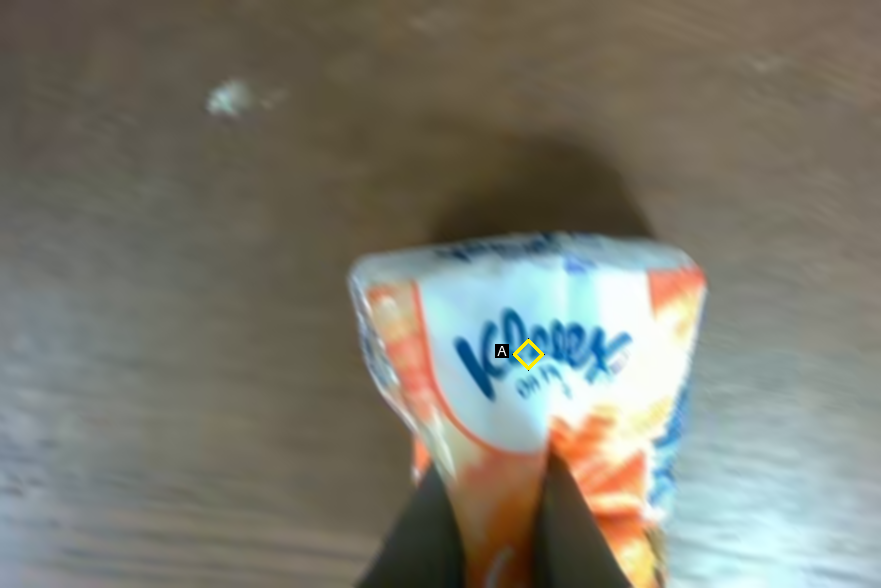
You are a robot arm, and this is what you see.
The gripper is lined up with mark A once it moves 0.4 cm to the right and 3.1 cm up.
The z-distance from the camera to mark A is 7.4 cm.
